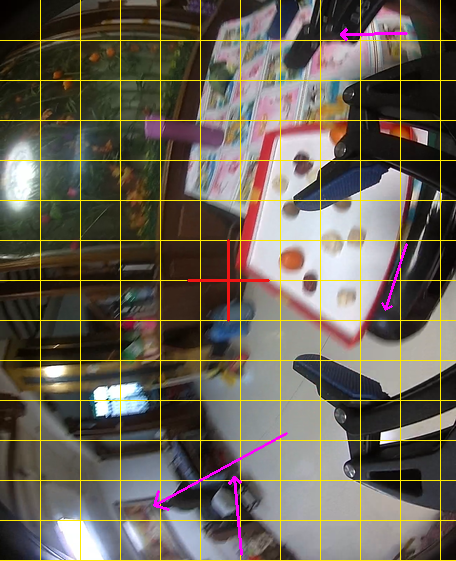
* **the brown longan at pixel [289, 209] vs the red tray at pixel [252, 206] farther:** the red tray
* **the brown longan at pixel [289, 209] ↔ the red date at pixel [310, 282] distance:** 0.110m
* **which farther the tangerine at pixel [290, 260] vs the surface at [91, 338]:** the surface at [91, 338]
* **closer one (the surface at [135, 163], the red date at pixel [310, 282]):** the red date at pixel [310, 282]
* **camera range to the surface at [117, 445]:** 2.903m
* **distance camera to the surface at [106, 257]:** 1.328m
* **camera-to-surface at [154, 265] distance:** 1.583m
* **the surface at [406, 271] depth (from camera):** 0.177m
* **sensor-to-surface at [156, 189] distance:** 1.300m
